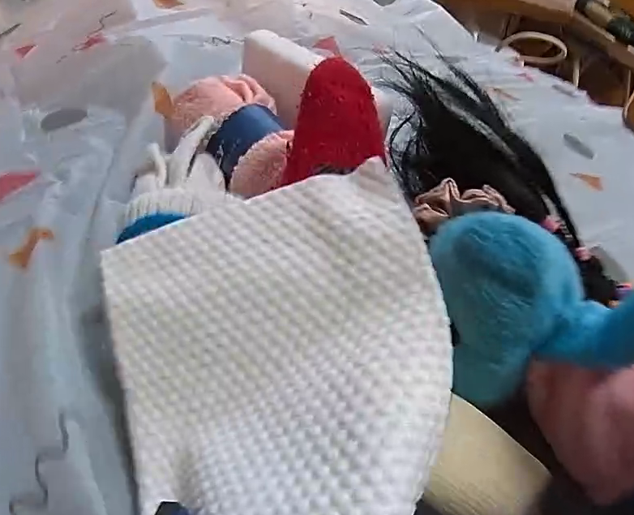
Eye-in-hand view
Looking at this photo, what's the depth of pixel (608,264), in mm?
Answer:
approximately 271 millimeters
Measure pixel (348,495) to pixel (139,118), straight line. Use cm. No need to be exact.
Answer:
approximately 24 centimeters
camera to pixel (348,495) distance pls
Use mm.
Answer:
approximately 93 millimeters
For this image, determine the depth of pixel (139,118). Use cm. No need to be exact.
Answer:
approximately 26 centimeters
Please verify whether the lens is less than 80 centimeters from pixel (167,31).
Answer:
yes
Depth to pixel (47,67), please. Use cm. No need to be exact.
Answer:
approximately 34 centimeters
